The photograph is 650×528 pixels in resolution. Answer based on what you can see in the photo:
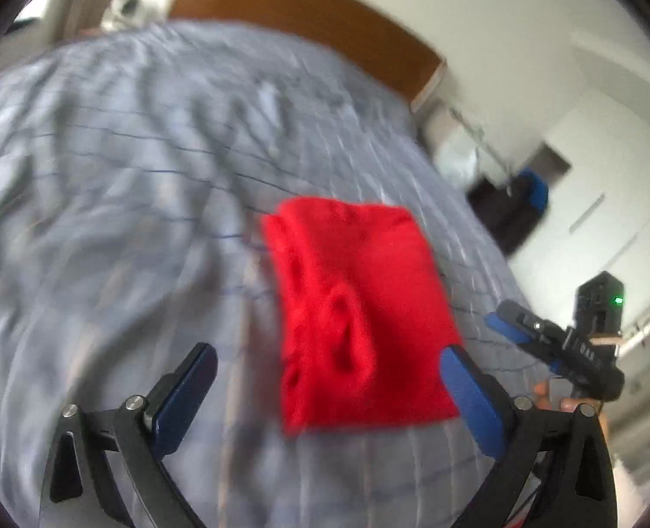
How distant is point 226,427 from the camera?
11.7 cm

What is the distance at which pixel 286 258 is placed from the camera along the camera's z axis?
0.219 meters

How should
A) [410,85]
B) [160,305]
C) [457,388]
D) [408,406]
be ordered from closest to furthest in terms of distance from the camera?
[457,388] < [160,305] < [408,406] < [410,85]

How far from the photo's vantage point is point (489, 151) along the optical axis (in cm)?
154.6

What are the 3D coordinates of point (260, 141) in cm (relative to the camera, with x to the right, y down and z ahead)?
(-9.0, -17.2, 33.8)

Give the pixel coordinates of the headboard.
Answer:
(312, 30)

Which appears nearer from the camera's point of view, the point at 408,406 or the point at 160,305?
the point at 160,305

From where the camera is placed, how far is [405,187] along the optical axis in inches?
20.87

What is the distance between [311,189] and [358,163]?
198 millimetres

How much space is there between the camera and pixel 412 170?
66.0cm

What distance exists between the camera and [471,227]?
0.608 metres

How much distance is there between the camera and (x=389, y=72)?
1350 millimetres

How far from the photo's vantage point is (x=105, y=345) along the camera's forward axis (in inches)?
4.12

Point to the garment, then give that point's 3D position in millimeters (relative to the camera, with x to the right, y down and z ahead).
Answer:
(356, 312), at (22, 35, 189)

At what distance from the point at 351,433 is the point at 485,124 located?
2454mm

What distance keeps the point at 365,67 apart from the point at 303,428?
178.6 cm

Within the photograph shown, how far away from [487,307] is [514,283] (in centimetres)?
22.0

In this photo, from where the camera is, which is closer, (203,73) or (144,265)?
(144,265)

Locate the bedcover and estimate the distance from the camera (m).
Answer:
(126,191), 0.176 m

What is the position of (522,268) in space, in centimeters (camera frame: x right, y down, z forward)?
(167.2, 3.1, 181.4)
